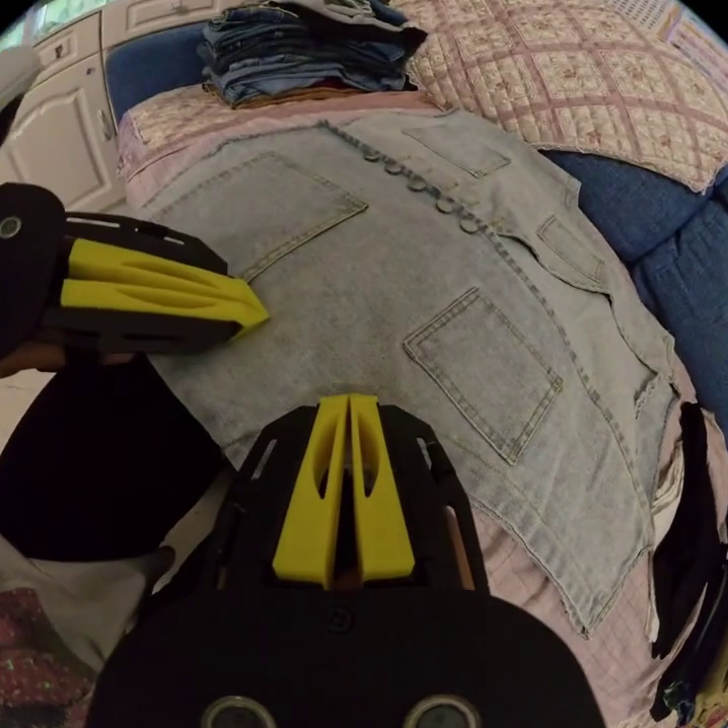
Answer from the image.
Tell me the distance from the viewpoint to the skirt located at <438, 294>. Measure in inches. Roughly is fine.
18 in

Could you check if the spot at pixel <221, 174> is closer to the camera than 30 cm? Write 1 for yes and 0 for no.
0

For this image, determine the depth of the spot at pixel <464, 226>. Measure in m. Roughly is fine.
0.58 m

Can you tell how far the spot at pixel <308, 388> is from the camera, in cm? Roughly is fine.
35 cm

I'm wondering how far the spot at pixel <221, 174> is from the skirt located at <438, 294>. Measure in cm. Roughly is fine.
53 cm

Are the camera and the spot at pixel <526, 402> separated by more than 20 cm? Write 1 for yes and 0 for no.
1

